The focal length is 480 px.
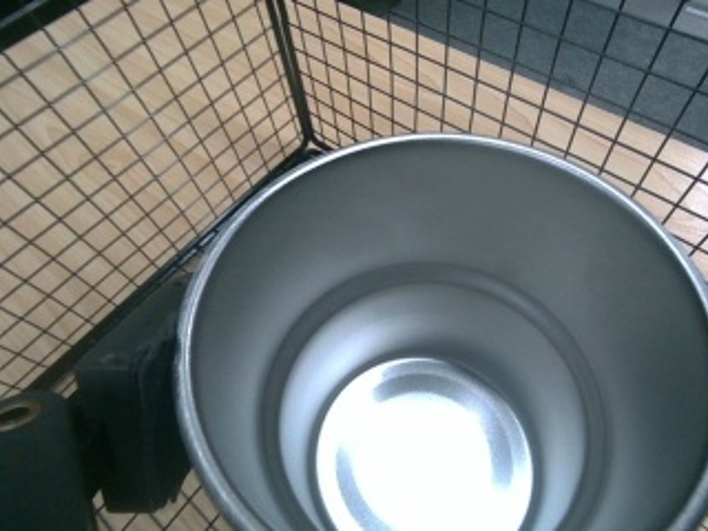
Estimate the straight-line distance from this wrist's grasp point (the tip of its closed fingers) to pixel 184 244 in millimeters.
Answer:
178

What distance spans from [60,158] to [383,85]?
0.203 metres

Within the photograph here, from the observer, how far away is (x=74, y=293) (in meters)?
0.248

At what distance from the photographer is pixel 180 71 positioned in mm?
335

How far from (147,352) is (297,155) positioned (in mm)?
220

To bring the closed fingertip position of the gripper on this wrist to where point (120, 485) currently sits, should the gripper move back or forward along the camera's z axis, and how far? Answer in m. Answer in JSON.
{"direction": "back", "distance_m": 0.043}

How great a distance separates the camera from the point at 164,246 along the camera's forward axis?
25.6cm

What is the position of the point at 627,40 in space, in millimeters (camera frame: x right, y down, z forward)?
(719, -592, 1219)

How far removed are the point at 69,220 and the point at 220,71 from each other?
138 mm

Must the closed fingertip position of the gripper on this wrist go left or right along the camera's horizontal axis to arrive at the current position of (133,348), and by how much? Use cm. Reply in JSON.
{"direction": "left", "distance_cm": 4.5}

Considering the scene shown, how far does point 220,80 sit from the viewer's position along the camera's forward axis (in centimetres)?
32.3

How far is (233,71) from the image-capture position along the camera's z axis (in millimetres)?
327

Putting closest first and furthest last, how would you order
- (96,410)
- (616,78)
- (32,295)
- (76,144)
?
(96,410) → (32,295) → (76,144) → (616,78)

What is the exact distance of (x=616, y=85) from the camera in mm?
1125

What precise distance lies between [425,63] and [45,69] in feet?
0.878

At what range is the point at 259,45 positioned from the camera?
1.114 ft

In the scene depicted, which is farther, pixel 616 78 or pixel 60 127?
pixel 616 78

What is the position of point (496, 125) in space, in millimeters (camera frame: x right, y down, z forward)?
(84, -83, 278)

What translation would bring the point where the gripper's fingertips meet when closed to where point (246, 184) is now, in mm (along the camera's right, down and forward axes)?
(-75, -52, 161)

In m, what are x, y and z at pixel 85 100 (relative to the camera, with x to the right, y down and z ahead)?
(-0.178, -0.110, 0.328)

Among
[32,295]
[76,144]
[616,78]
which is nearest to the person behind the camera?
[32,295]

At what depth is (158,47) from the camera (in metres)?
0.353

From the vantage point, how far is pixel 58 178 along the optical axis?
0.958ft

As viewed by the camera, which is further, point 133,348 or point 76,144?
point 76,144

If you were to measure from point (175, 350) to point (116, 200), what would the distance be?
0.776 ft

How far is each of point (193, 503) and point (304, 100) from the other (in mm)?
193

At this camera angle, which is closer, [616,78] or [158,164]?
[158,164]
